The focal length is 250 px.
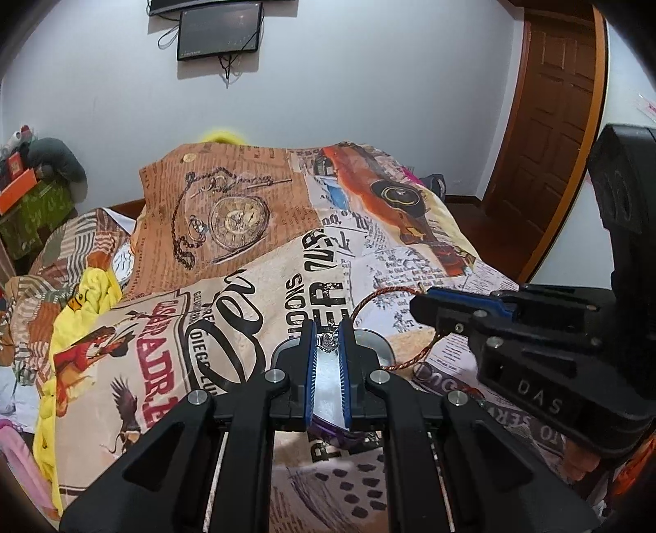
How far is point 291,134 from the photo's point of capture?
1.243 meters

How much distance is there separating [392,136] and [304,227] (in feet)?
4.271

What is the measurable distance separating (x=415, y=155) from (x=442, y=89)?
0.529m

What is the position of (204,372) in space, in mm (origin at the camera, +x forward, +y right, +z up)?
(200, -117, -102)

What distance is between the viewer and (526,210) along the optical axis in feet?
4.721

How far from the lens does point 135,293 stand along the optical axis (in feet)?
1.223

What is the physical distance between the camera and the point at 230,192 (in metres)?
0.506

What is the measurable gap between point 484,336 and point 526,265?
1.336 metres

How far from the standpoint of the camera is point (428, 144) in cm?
152.1

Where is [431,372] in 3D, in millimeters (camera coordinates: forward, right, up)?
(215, 100, -105)

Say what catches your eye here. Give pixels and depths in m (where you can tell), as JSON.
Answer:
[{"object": "purple heart-shaped jewelry box", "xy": [371, 342]}, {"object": "newspaper-print cover", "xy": [254, 263]}, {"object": "small silver pendant", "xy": [327, 343], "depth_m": 0.219}, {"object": "wooden door", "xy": [545, 123]}]

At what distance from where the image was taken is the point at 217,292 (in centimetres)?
35.1

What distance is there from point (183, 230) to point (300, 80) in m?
1.083

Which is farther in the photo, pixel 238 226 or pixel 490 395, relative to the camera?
pixel 238 226

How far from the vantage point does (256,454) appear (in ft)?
0.150

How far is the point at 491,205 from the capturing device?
1.786m

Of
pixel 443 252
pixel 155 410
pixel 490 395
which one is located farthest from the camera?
pixel 443 252

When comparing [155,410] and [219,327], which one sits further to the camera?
[219,327]
